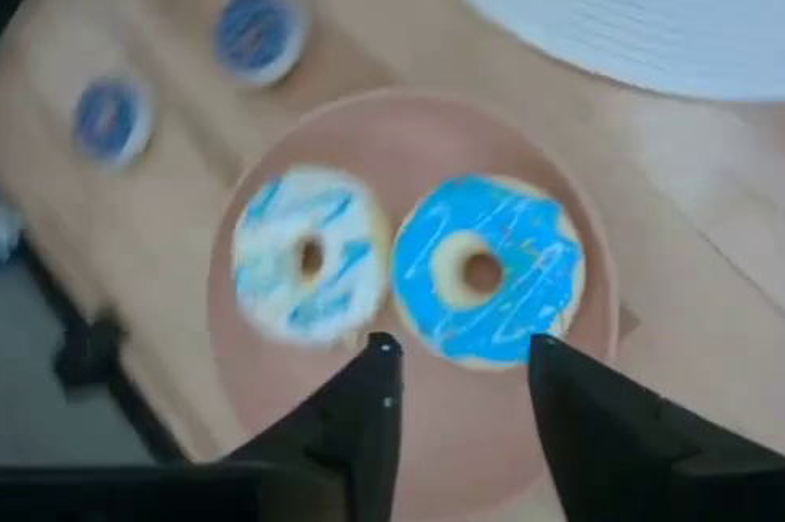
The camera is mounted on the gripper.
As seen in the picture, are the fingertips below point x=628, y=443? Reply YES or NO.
NO
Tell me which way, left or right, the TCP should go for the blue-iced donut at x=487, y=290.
right
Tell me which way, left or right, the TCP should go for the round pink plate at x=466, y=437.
right
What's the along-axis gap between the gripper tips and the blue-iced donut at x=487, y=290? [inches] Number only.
3.8
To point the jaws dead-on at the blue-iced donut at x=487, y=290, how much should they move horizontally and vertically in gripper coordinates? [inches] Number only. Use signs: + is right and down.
(0.8, 1.1)
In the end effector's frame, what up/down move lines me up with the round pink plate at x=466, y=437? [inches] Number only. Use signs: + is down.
3.9
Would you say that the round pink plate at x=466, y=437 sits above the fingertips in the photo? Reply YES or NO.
NO
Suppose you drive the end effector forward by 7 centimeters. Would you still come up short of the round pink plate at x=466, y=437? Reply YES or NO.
YES
